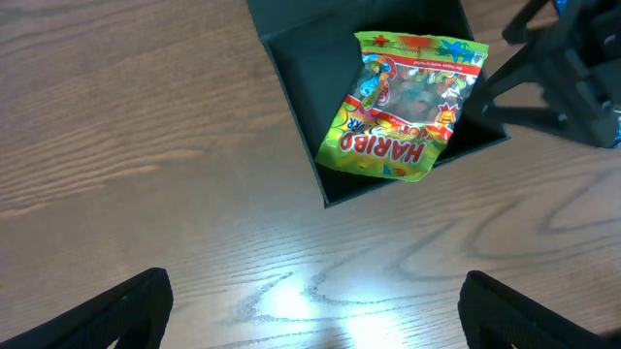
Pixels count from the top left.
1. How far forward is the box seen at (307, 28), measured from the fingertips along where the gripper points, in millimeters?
Approximately 289 mm
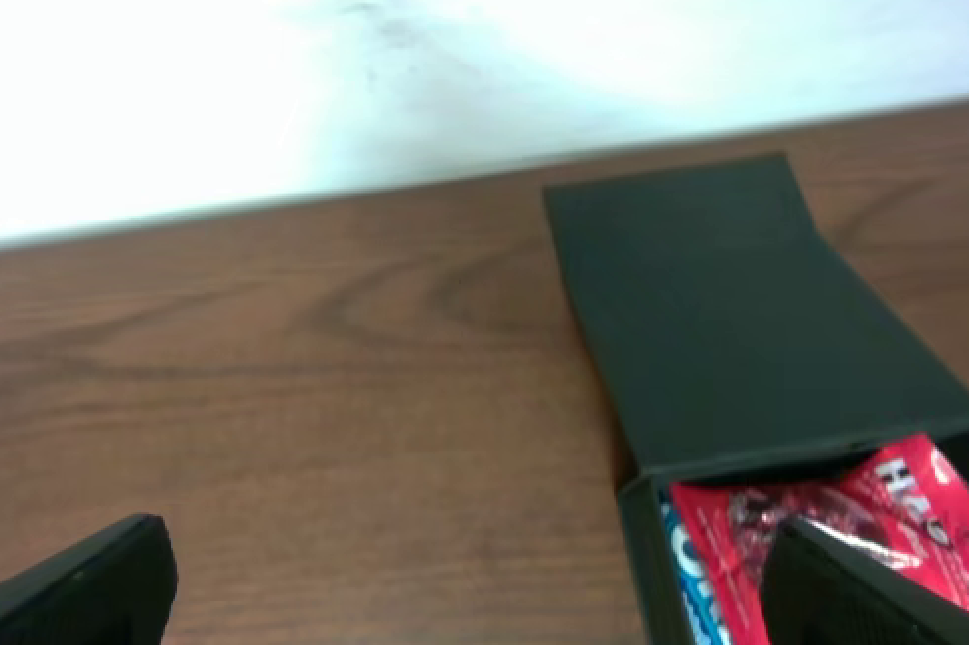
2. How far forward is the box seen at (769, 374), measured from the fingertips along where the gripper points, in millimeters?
Approximately 268 mm
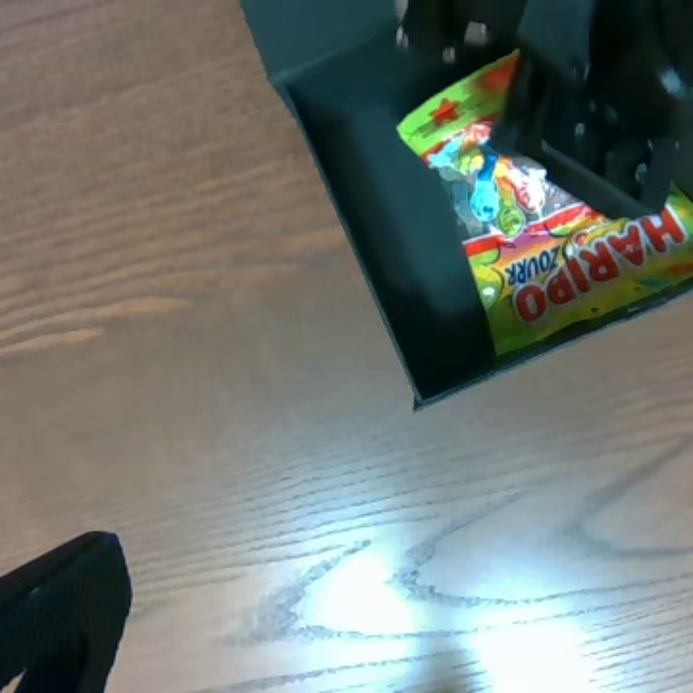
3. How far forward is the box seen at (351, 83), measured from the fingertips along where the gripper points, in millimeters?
Approximately 301 mm
